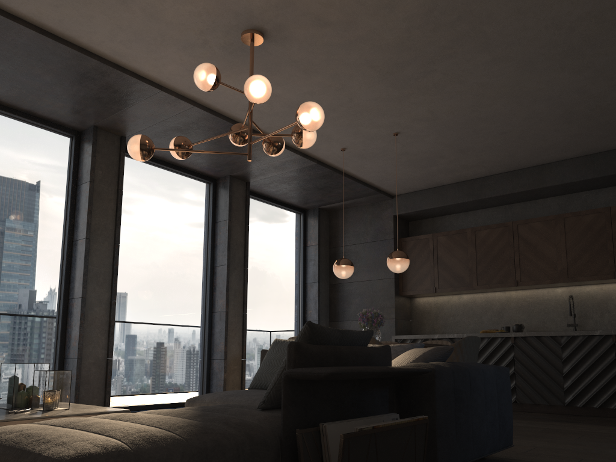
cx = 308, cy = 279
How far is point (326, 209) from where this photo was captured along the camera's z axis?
338 inches

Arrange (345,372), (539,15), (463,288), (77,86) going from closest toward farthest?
1. (345,372)
2. (539,15)
3. (77,86)
4. (463,288)

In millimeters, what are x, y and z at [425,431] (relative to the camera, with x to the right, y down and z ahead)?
(520, 672, 2360)

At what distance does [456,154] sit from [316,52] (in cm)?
274

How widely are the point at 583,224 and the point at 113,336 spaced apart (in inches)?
219

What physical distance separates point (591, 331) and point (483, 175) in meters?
2.41

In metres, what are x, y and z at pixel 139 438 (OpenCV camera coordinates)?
(-0.55, 0.52, 1.74)

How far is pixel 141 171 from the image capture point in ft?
20.6

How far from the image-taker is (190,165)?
21.9 feet

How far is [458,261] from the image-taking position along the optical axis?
290 inches

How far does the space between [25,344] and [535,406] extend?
5622 millimetres

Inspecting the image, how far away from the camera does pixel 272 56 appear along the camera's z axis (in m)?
4.33

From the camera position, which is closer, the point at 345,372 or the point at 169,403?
the point at 345,372

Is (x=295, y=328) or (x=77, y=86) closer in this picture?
(x=77, y=86)

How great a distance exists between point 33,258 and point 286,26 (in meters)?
3.30

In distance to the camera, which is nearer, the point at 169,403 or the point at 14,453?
the point at 14,453

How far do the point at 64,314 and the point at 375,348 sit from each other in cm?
388

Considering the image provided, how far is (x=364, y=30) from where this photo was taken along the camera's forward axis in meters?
3.98

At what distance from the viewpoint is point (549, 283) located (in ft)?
21.6

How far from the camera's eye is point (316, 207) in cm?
849

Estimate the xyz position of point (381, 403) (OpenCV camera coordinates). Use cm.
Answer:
(36, 61, 263)

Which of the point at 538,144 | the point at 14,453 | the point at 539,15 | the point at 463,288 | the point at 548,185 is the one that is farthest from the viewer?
the point at 463,288

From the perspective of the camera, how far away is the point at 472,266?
7237mm
